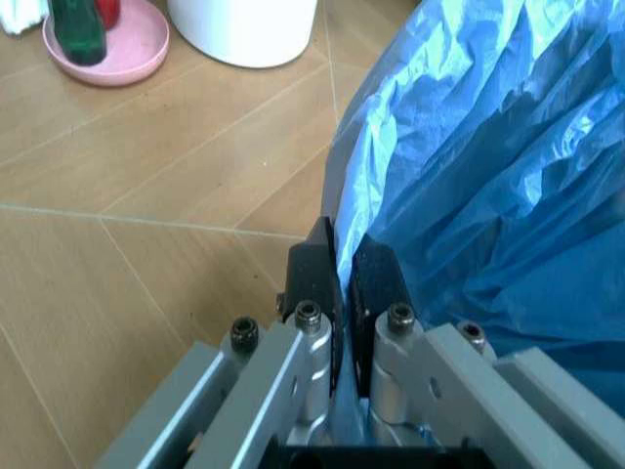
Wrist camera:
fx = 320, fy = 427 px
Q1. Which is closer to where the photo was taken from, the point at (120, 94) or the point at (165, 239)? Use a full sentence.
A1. Out of the point at (120, 94) and the point at (165, 239), closest to the camera is the point at (165, 239).

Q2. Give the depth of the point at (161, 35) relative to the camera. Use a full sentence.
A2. Along the camera's viewing axis, the point at (161, 35) is 66.2 cm out.

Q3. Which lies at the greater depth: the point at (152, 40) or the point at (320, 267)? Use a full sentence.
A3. For the point at (152, 40) versus the point at (320, 267), the deeper object is the point at (152, 40).

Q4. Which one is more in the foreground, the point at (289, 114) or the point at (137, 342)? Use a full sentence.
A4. Comparing how far the point at (289, 114) and the point at (137, 342) are from the camera, the nearer is the point at (137, 342).

